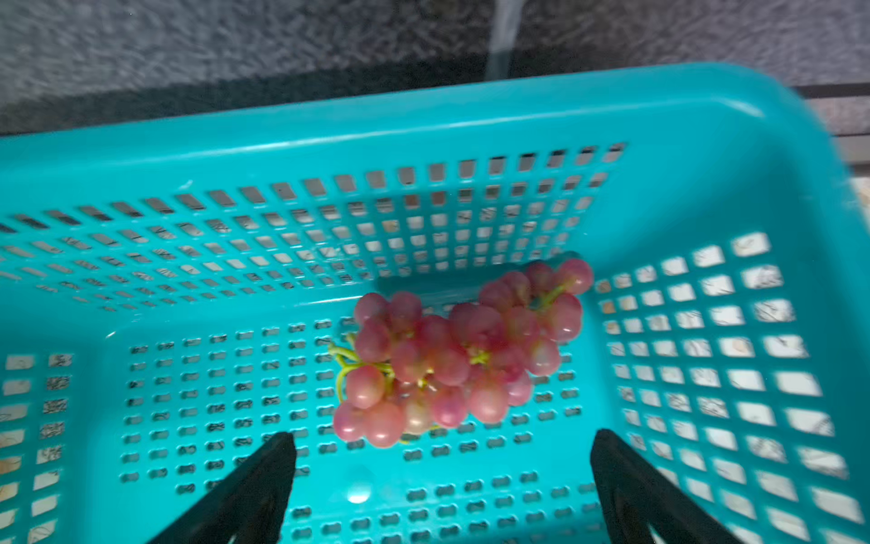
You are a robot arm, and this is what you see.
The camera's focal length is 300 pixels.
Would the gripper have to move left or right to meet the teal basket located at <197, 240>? Going by the photo, left.
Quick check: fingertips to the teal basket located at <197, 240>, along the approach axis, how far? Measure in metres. The teal basket located at <197, 240> is 0.069 metres ahead.
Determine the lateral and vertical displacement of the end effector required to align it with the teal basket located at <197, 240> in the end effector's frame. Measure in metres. In the gripper frame, pointing the fingers straight at the teal basket located at <197, 240> calls for a shift of 0.113 metres to the left and 0.038 metres up.
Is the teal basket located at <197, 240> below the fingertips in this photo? No.
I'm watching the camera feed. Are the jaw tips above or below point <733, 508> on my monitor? The jaw tips appear above point <733, 508> in the photo.
